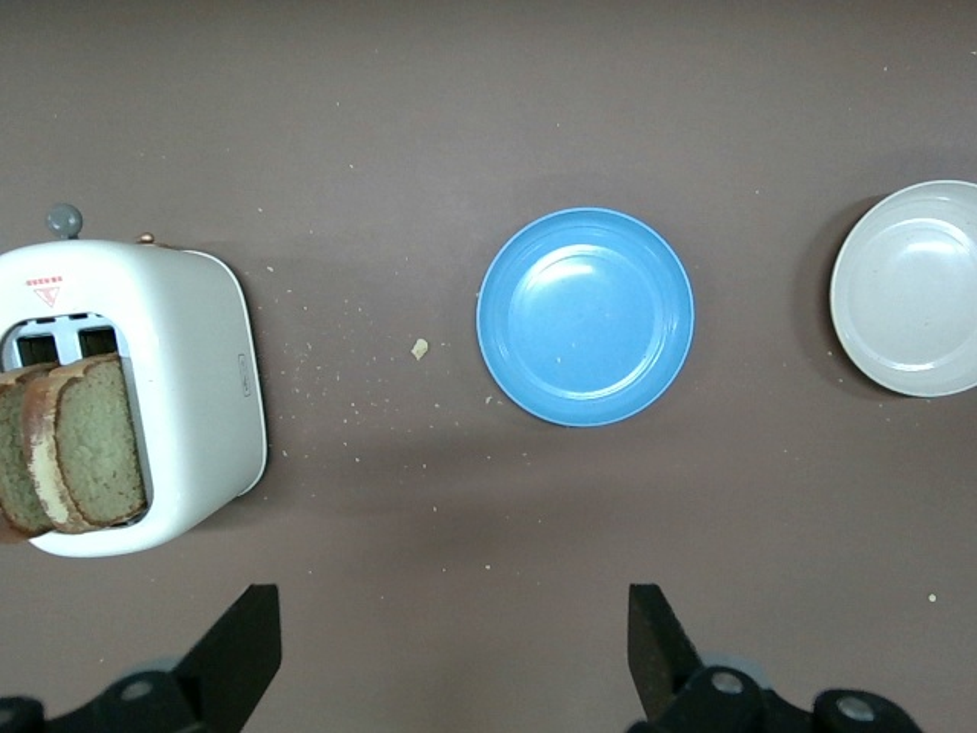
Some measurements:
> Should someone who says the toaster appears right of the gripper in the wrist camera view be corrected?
yes
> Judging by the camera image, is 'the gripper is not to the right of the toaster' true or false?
false
